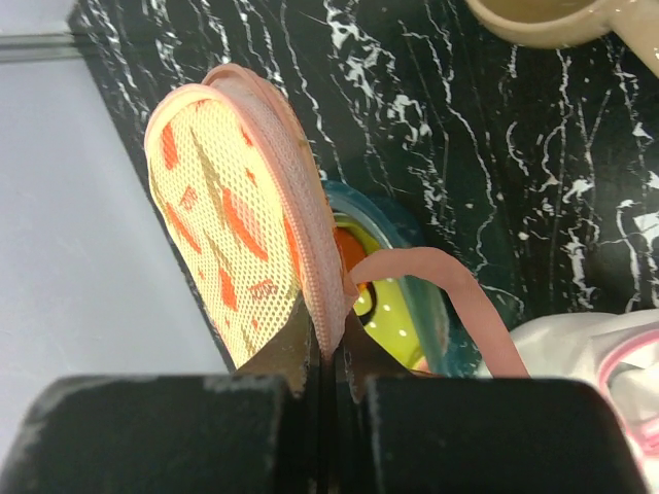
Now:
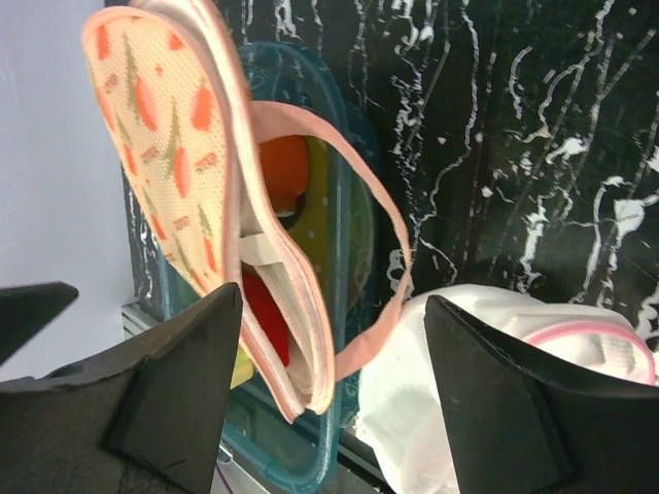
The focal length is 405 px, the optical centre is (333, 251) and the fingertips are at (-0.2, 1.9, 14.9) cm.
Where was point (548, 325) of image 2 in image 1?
[619, 343]
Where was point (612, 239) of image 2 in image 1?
[643, 247]
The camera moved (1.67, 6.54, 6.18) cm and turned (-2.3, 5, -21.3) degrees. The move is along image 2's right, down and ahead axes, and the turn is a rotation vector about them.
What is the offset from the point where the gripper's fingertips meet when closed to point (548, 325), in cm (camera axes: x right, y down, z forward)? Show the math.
Same point in image 1: (619, 343)
Lens distortion: small
With the camera's turn undone = (619, 343) rotated by (2.3, -5, 21.3) degrees = (521, 407)
Shift in y = 407 - 325 = 82 px
Pixels from centre = 407 - 251 = 156 px
Depth = (focal length × move down - pixels from centre × move ahead) / shift = (405 × 6.54 - 156 × 6.18) / 82 = (2648.7 - 964.08) / 82 = 1684.62 / 82 = 20.5 cm
Right of the camera = (x - centre x) × depth / focal length = (548 - 333) × 20.5 / 405 = 10.9 cm
Down from the camera = (y - centre y) × depth / focal length = (325 - 251) × 20.5 / 405 = 3.7 cm
From the fingertips = (right, down, depth) - fingertips = (10.9, 3.7, 20.5) - (-0.2, 1.9, 14.9) = (11.1, 1.8, 5.6) cm
If I closed now, would that point be between the fingertips? no
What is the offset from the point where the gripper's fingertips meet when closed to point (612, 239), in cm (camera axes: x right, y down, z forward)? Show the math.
Same point in image 1: (643, 247)
Lens distortion: small
With the camera's turn undone = (643, 247) rotated by (2.3, -5, 21.3) degrees = (575, 332)
Shift in y = 332 - 239 = 93 px
Pixels from centre = 332 - 251 = 81 px
Depth = (focal length × move down - pixels from centre × move ahead) / shift = (405 × 6.54 - 81 × 6.18) / 93 = (2648.7 - 500.58) / 93 = 2148.12 / 93 = 23.1 cm
Right of the camera ≈ 16.1 cm
Down from the camera ≈ -0.7 cm
From the fingertips = (right, down, depth) - fingertips = (16.1, -0.7, 23.1) - (-0.2, 1.9, 14.9) = (16.3, -2.6, 8.2) cm
If I closed now, would that point be between the fingertips? no
